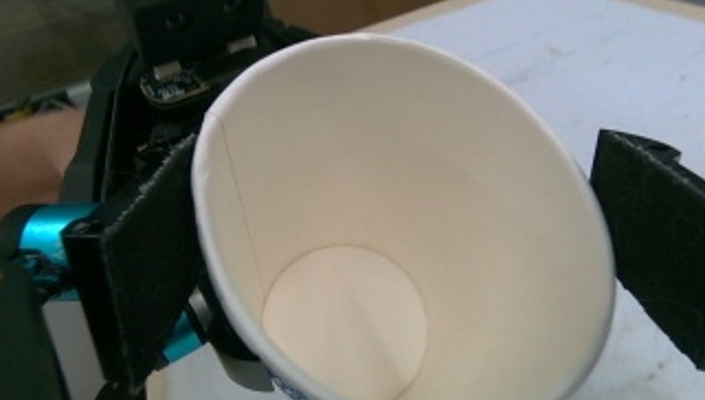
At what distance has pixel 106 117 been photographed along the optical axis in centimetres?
15.0

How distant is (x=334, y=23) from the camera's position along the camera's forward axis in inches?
73.99

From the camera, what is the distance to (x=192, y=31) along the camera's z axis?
0.149 metres

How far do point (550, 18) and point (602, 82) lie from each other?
15.2 cm

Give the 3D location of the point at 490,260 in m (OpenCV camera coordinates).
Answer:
(0.032, 0.014, 0.111)

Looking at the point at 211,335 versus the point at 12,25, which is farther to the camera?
the point at 12,25

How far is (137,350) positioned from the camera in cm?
7.4

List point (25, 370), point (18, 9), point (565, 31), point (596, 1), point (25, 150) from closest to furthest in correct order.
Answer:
point (25, 370) → point (25, 150) → point (565, 31) → point (596, 1) → point (18, 9)

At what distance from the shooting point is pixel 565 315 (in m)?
0.089

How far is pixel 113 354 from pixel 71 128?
0.200m

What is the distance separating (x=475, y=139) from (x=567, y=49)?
1.274ft

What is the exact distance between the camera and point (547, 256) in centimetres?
9.8

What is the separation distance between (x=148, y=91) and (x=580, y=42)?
1.368 feet

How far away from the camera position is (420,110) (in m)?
0.114

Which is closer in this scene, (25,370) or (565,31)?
(25,370)

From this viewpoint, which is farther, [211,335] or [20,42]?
[20,42]

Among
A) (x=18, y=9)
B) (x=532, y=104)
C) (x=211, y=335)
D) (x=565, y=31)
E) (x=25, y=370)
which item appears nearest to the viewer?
(x=25, y=370)

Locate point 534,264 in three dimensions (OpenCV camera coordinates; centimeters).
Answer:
(3.9, 1.4, 10.1)

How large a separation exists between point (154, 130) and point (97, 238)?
9.8 centimetres

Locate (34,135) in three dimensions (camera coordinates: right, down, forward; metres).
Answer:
(-0.164, -0.034, 0.247)

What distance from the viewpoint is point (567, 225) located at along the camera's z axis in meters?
0.096

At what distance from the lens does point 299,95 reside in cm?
10.3
